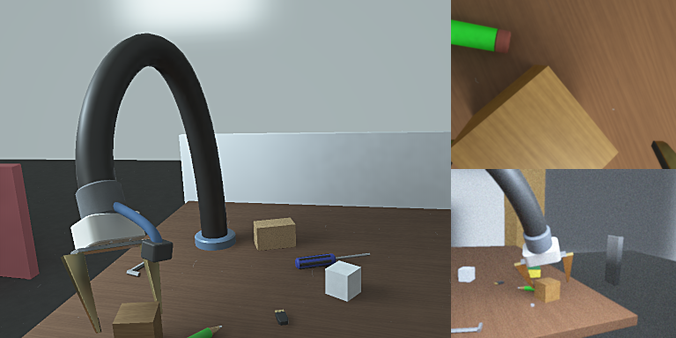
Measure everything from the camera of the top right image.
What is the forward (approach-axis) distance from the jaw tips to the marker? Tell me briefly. Around 43 mm to go.
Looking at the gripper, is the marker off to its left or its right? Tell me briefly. Should be left.
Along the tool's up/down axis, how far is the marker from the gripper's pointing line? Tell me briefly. 44 mm up in the wrist view.
